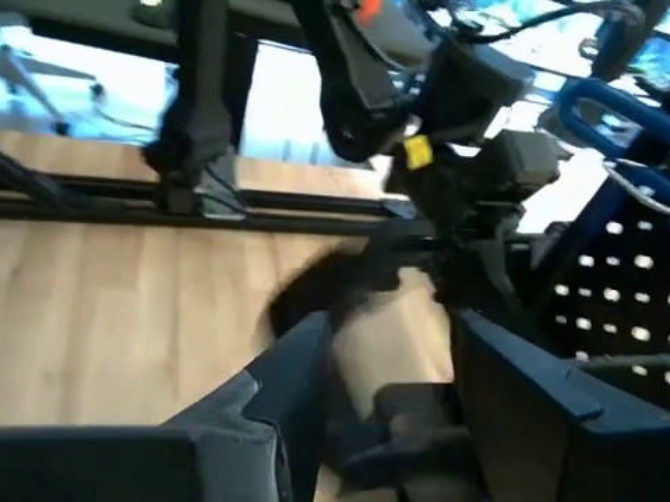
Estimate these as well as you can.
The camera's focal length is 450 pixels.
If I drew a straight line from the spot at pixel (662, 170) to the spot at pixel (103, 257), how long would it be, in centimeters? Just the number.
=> 56.1
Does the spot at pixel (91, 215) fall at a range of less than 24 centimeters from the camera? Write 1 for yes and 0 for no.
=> 0
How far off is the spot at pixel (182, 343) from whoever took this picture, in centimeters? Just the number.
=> 50.1
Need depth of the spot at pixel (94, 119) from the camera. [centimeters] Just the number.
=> 198.7
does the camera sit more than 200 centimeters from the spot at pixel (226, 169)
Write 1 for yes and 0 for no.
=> 0
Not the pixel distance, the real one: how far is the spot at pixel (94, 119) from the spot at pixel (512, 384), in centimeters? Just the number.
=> 227.3
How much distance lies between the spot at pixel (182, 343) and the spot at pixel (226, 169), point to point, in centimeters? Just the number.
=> 30.4
